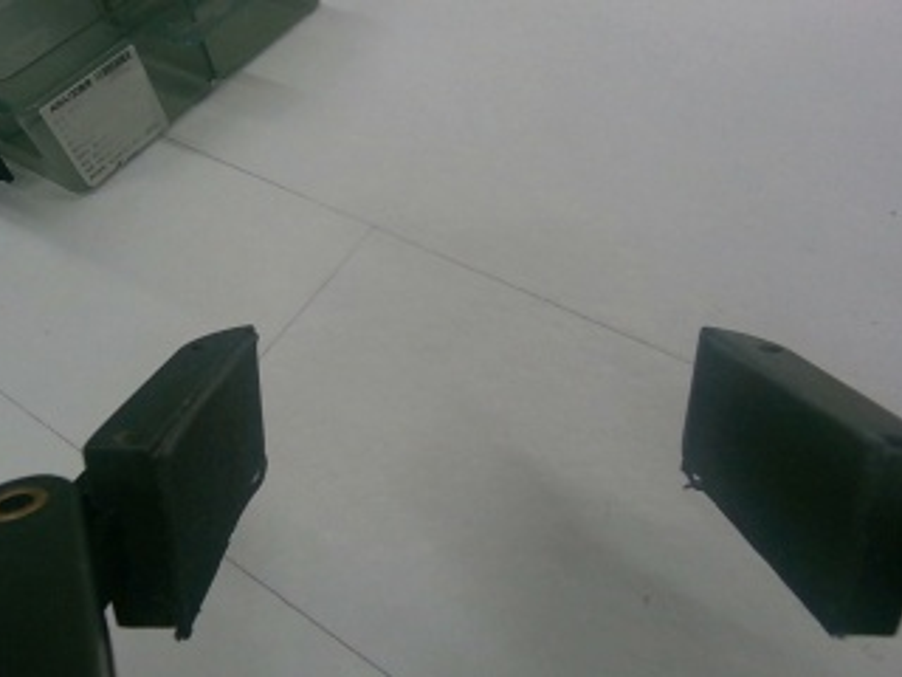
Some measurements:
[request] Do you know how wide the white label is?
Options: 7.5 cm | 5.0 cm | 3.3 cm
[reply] 3.3 cm
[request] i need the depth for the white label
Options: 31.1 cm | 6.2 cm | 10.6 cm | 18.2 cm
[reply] 18.2 cm
